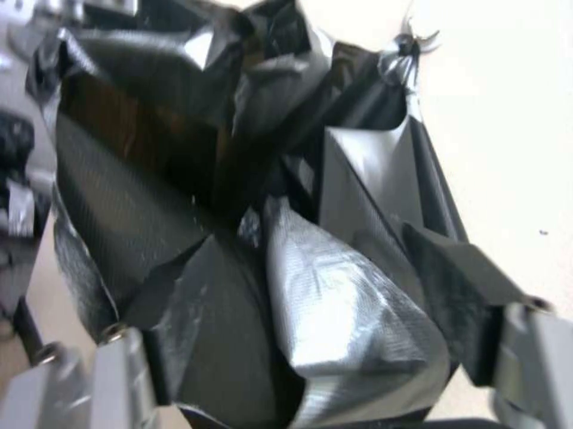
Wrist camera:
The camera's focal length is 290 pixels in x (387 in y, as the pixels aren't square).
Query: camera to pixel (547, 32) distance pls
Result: 23.2 cm.
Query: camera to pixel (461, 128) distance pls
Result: 26.2 cm.
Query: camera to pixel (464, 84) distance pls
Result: 26.1 cm.
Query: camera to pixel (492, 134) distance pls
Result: 25.0 cm.
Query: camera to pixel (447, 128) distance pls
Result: 26.8 cm.
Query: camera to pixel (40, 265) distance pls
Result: 67.8 cm.
